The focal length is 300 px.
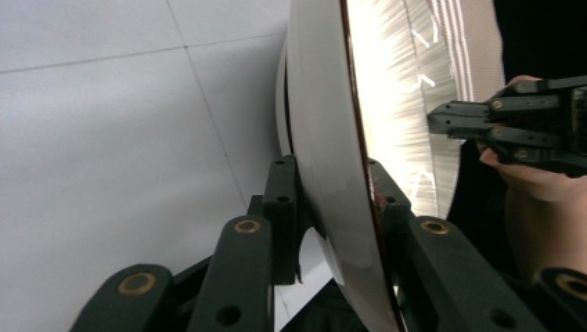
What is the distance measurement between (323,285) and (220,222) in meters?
0.08

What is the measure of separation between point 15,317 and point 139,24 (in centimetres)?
11.0

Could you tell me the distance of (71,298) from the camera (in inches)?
3.97

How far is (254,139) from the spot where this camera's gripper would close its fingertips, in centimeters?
5.7

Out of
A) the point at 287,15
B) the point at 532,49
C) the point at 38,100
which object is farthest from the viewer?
the point at 532,49

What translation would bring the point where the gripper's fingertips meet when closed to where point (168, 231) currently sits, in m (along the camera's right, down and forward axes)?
(-0.062, 0.020, 0.011)

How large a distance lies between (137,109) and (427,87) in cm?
18.8

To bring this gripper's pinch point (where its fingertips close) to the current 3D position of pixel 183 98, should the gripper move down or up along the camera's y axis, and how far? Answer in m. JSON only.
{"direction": "up", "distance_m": 0.037}

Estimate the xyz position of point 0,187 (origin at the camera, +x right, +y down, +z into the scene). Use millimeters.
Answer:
(-90, 6, 91)

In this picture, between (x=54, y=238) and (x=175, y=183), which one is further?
(x=175, y=183)

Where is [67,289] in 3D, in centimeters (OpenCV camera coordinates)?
(-7.6, 4.2, 10.0)

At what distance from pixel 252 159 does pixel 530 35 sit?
513 mm

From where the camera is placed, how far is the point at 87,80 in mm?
108

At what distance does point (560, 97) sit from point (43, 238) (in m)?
0.30

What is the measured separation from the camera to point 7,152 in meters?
0.09

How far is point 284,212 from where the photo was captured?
7.9cm

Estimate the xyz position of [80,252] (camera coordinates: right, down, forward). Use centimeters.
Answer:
(-7.4, 3.0, 10.4)

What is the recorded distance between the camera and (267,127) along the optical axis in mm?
163

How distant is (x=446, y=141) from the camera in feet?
0.72

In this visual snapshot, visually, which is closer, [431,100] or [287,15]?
[287,15]

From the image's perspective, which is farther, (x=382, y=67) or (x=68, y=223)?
(x=382, y=67)

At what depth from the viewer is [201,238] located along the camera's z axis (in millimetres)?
135

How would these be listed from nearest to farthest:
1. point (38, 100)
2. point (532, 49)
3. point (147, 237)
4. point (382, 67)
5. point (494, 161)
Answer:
point (38, 100) → point (147, 237) → point (382, 67) → point (494, 161) → point (532, 49)

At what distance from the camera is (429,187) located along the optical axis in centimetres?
21.7

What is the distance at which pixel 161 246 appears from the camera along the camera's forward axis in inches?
4.82

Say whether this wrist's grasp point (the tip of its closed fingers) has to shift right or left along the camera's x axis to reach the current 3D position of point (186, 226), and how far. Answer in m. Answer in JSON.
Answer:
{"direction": "left", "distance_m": 0.056}
